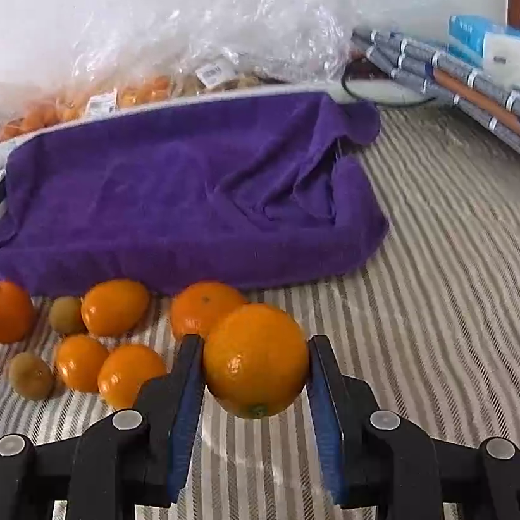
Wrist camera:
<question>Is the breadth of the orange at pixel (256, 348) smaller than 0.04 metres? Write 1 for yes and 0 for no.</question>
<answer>1</answer>
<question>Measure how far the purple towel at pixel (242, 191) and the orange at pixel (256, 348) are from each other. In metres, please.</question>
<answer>Just about 0.204 metres.</answer>
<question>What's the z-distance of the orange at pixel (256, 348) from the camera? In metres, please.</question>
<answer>Maybe 0.101 metres.</answer>
